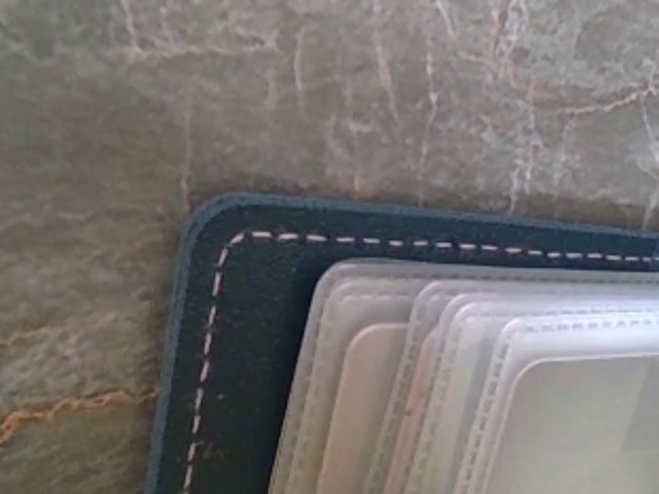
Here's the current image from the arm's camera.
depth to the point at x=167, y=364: 3 inches.
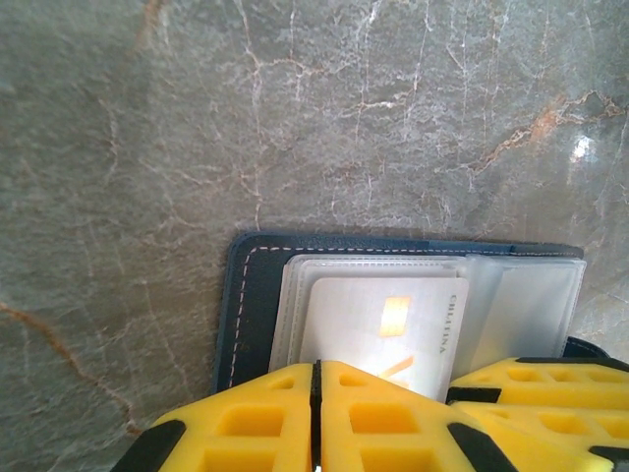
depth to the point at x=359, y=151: 4 inches.
